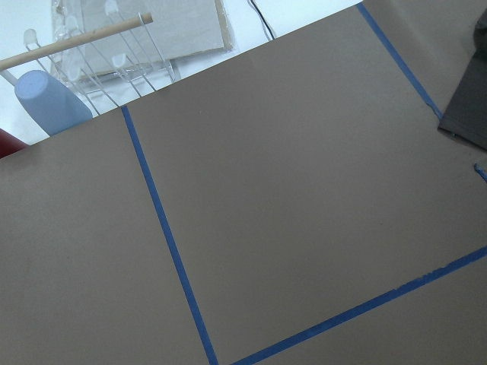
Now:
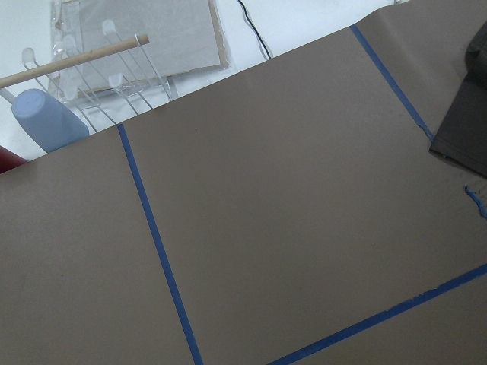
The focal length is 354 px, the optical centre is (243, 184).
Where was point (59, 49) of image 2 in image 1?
[61, 34]
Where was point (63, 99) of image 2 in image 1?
[66, 84]
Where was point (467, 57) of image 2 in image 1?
[476, 34]
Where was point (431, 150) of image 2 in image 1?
[439, 129]
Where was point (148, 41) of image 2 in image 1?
[151, 20]
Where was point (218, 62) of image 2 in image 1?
[222, 45]
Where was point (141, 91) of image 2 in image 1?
[144, 74]
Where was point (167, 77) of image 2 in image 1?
[171, 61]
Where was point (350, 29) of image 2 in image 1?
[356, 7]
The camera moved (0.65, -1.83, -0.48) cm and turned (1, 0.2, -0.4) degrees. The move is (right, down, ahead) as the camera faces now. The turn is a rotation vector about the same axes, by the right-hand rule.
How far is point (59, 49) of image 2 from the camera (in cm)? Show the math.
Match in image 1: (61, 34)
Lens distortion: small
Corrected for the turn = (61, 34) rotated by (-1, -0.2, 0.4) degrees = (62, 40)
Shift in y = 40 − 49 = -9 px, too small to triangulate
Estimated depth ≈ 71.4 cm
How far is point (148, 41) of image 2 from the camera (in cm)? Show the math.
Match in image 1: (151, 20)
Lens distortion: small
Corrected for the turn = (151, 20) rotated by (-1, -0.2, 0.4) degrees = (152, 27)
Shift in y = 27 − 41 = -14 px
Pixels from centre = 27 − 184 = -157 px
Depth = (focal length × move down − pixels from centre × move ahead) ÷ shift = (354 × (-1.83) − (-157) × (-0.48)) ÷ (-14) = (-647.82 − 75.36) ÷ (-14) = -723.18 ÷ (-14) = 51.7 cm
